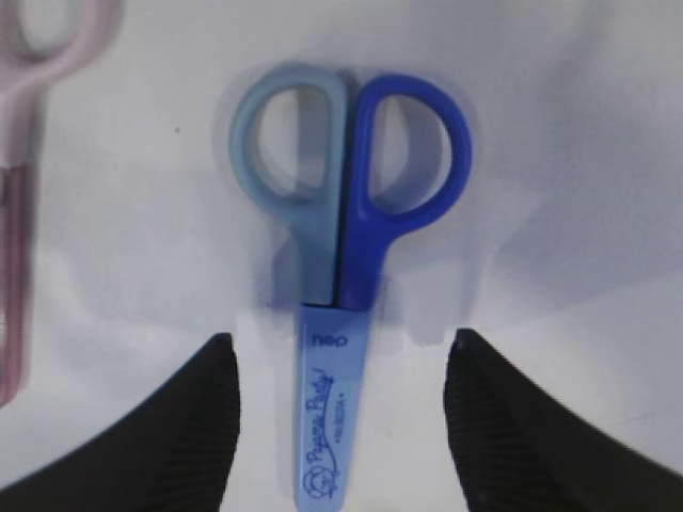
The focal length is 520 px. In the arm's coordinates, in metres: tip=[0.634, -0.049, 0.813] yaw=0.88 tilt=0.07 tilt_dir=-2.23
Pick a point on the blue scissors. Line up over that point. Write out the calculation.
Blue scissors: pixel (343, 234)
Going straight down, the gripper lands at: (340, 328)
Gap right in the image ≈ 0.000 m
Gap up in the image ≈ 0.022 m
Image right, in the arm's axes = (cos(yaw), sin(yaw)) = (cos(0.88), sin(0.88)) = (0.637, 0.771)
Image up, in the arm's axes = (-sin(yaw), cos(yaw)) = (-0.771, 0.637)
Move = gap right * image right + gap up * image up = 0.000 * (0.637, 0.771) + 0.022 * (-0.771, 0.637) = (-0.017, 0.014) m
Target = tip + move = (0.634, -0.049) + (-0.017, 0.014) = (0.617, -0.035) m
Length of the move = sqrt((-0.017)^2 + 0.014^2) = 0.022 m
Lined up before the move (within 0.02 m)? 0.022 >= 0.02, so no
